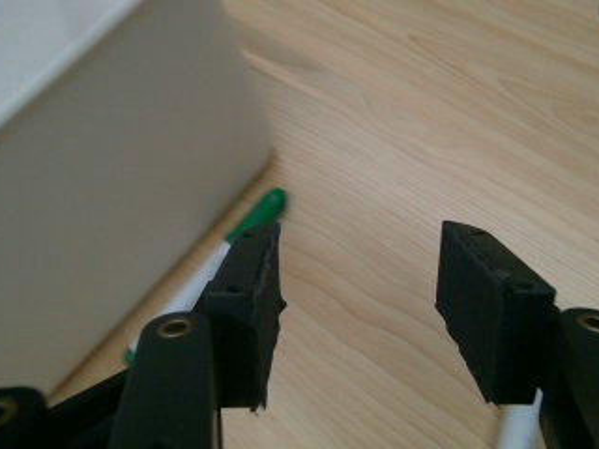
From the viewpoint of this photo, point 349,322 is 22.9 centimeters away.
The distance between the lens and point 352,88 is 29.0 centimeters.
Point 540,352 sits 7.1 centimeters from the camera.
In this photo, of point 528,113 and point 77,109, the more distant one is point 528,113.
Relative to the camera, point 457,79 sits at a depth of 27.6 centimeters.
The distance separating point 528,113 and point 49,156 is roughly 26.5 centimeters.
